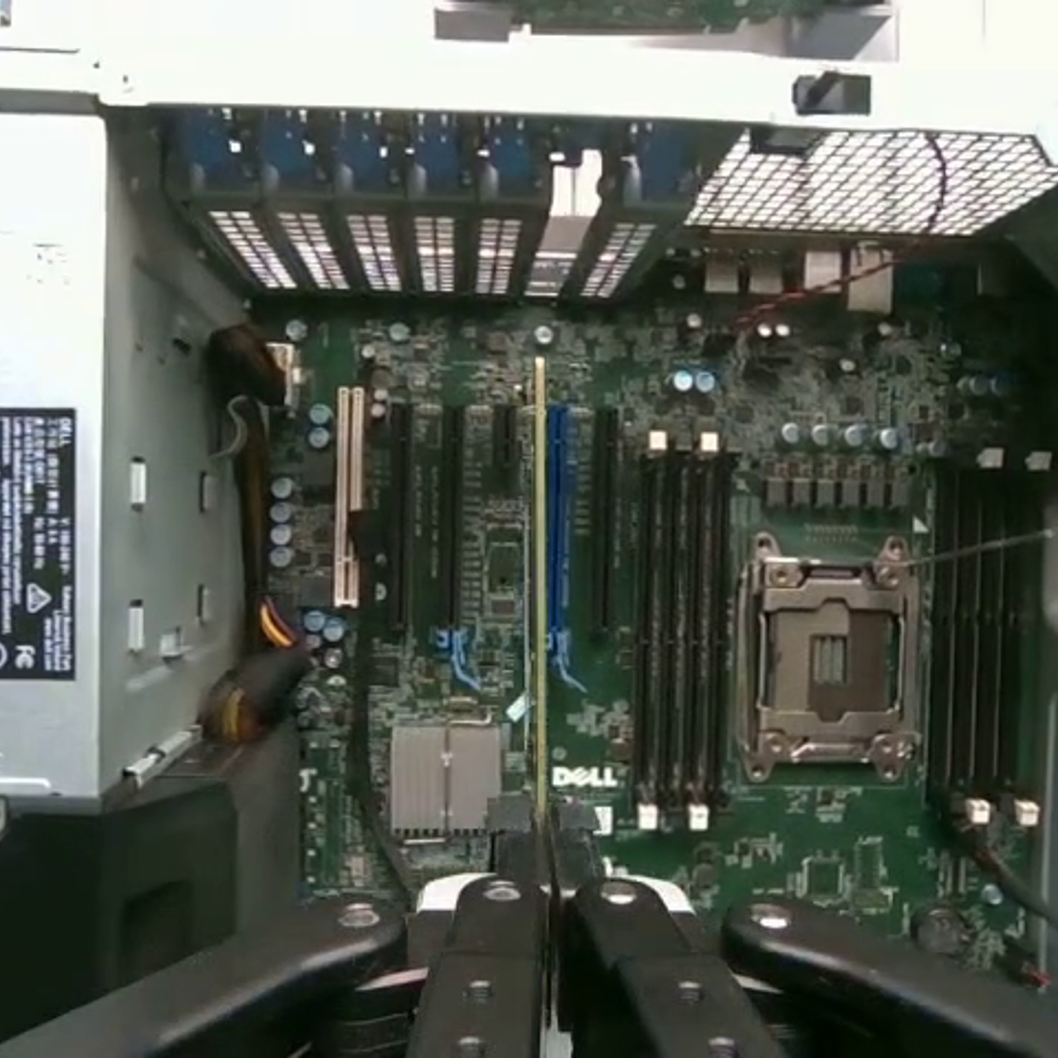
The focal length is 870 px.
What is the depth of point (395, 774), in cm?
34.3
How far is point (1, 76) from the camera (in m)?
0.198
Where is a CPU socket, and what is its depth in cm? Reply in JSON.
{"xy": [827, 627], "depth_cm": 35.7}
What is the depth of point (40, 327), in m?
0.203
